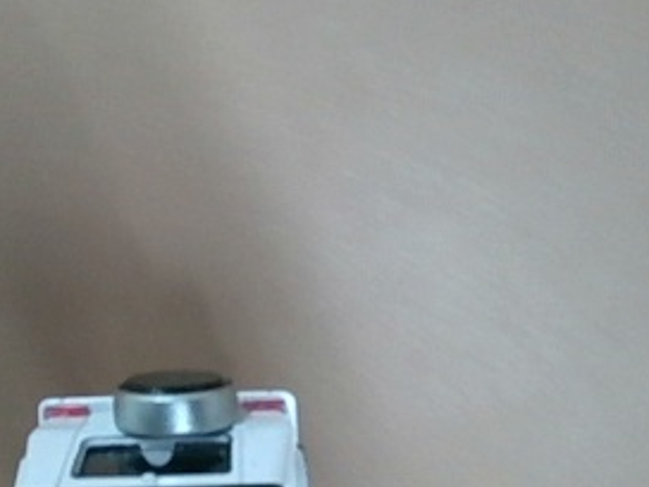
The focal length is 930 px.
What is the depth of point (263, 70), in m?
0.250
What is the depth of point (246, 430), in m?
0.164
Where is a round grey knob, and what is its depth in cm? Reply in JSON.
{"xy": [161, 404], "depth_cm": 15.9}
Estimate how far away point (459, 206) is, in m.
0.252
